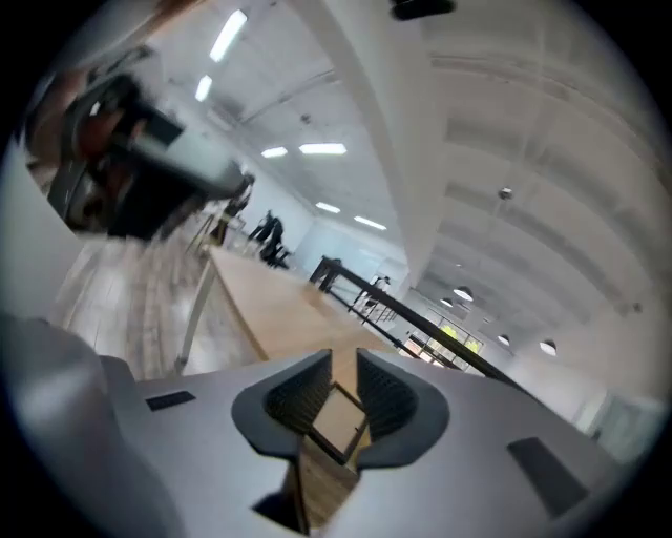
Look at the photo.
[request] From where the camera sits, does pixel (387, 158) lie nearer than pixel (401, 310)?
a: No
b: Yes
[reply] a
[request] camera to pixel (270, 231) distance pls
a: 6.2 m
b: 2.9 m
[reply] b
[request] Between pixel (401, 310) and pixel (387, 158), what's the distance?
a: 0.9 m
b: 1.4 m
[reply] b
